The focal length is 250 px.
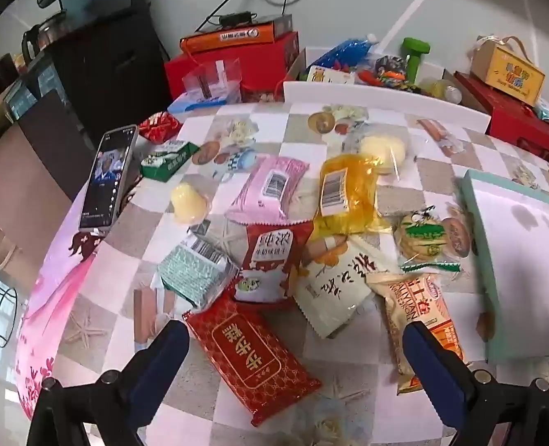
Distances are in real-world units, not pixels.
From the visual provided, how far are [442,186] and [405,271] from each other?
0.157 m

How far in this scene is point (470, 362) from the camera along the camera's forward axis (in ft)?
0.467

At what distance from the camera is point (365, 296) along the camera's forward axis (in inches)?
7.16

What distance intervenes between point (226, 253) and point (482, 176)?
12.82 inches

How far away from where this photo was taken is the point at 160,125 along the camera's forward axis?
36.7 cm

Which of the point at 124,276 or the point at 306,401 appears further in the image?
the point at 124,276

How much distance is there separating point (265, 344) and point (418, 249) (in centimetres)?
15.6

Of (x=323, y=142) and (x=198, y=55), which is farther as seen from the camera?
(x=198, y=55)

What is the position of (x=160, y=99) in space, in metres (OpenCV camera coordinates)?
(-0.297, -0.327, 0.555)

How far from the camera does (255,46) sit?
0.454 m

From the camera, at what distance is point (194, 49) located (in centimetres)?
48.3

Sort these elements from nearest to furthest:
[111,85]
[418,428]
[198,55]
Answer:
[418,428], [111,85], [198,55]

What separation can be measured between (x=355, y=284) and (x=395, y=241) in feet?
0.240

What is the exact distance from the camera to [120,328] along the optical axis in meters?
0.200

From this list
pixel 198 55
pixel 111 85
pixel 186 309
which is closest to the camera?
pixel 186 309

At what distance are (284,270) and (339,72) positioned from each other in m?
0.495

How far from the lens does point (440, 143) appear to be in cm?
31.2

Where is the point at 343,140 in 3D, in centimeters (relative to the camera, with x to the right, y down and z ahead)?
(9.4, -11.6, 32.9)

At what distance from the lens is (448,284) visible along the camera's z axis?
0.627ft

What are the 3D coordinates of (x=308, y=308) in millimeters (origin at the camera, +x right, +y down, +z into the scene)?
(26, 67, 188)

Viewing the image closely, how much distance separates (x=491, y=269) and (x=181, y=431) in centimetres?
30.7

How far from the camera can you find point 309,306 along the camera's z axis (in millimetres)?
189

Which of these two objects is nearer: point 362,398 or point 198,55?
point 362,398
